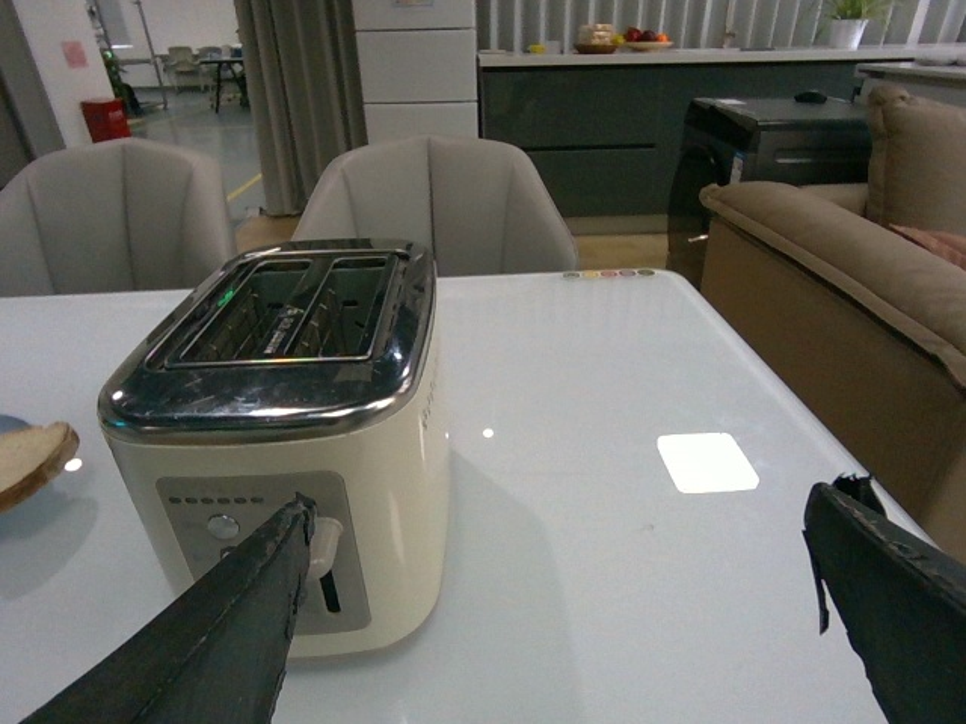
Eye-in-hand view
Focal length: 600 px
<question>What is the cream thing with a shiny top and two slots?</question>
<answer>A toaster</answer>
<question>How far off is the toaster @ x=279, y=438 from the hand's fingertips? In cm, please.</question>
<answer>17.7</answer>
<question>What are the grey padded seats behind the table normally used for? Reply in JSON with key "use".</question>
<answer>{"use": "sitting on"}</answer>
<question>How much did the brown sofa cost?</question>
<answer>The photo can't show what the sofa cost.</answer>
